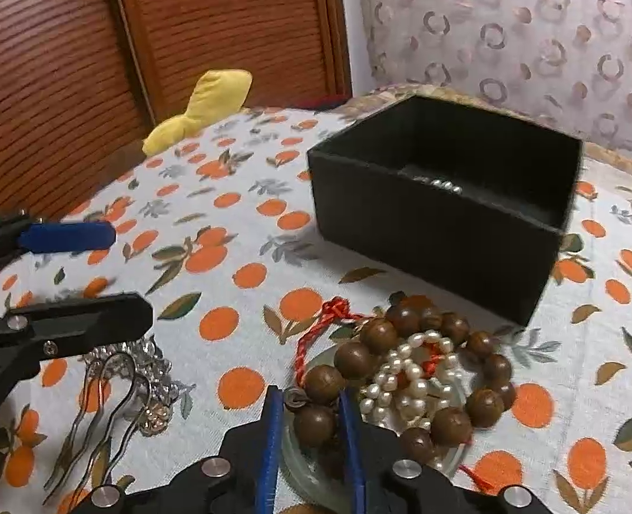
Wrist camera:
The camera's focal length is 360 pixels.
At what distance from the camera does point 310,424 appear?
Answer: 112 millimeters
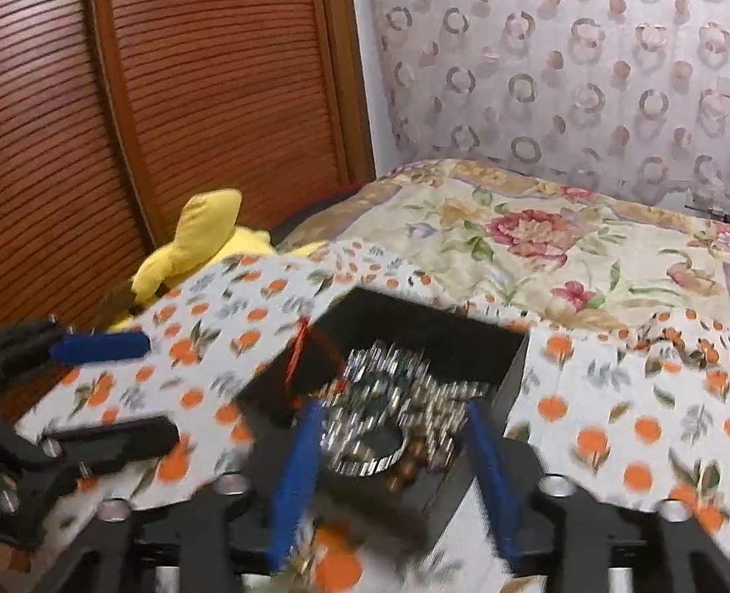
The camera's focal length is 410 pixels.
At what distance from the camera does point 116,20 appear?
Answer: 583 millimeters
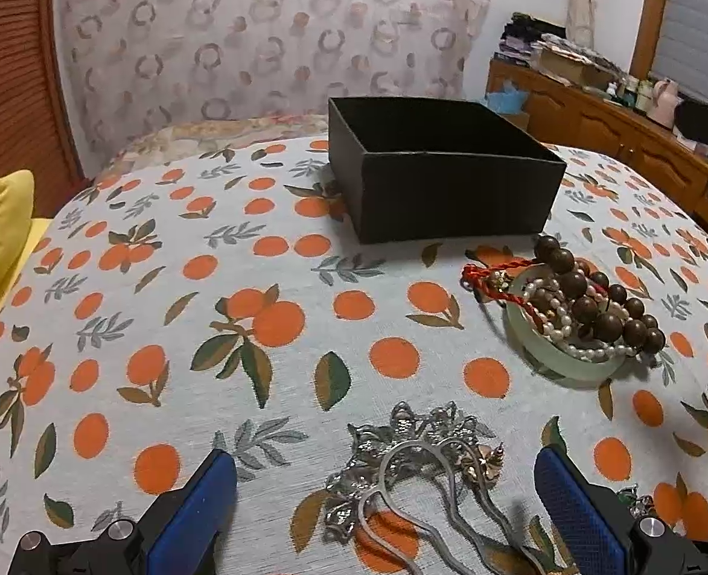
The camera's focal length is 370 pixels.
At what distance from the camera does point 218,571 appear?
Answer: 88 millimeters
